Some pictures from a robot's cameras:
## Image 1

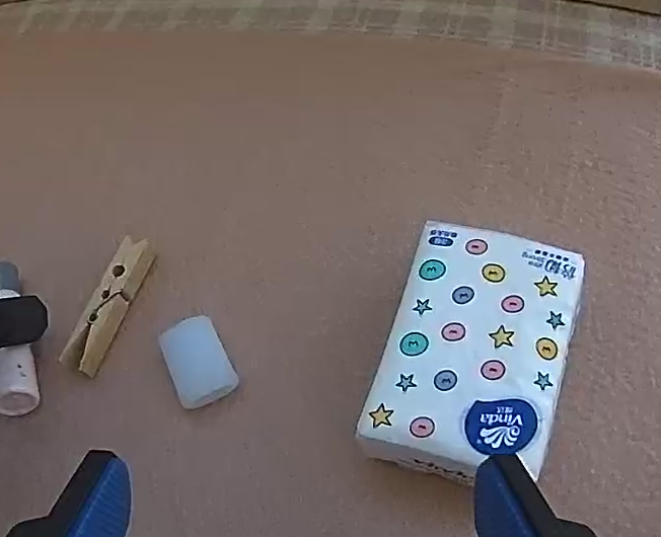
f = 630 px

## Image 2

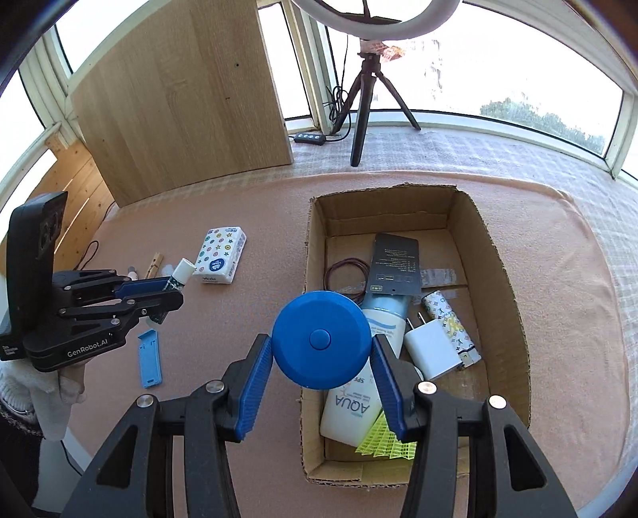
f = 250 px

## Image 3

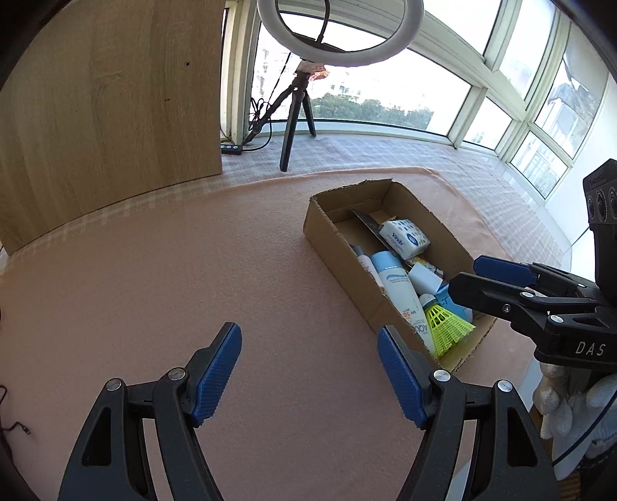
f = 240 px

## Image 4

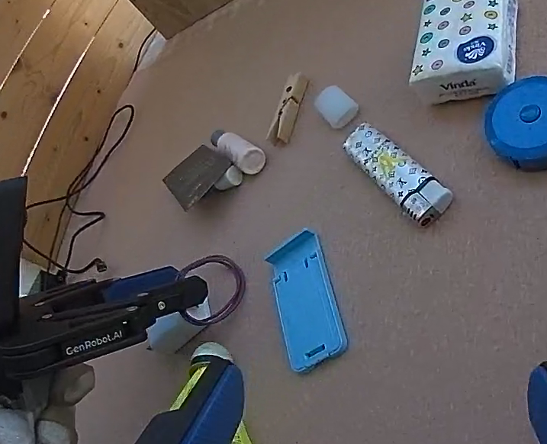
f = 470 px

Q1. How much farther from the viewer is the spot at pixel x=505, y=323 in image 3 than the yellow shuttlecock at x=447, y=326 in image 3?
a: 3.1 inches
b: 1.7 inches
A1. a

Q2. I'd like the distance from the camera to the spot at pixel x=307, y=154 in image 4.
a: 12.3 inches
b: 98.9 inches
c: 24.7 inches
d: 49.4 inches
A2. a

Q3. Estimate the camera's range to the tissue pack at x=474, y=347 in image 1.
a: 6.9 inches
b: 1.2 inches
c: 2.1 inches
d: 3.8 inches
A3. a

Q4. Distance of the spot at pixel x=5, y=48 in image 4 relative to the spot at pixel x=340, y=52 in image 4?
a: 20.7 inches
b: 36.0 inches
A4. a

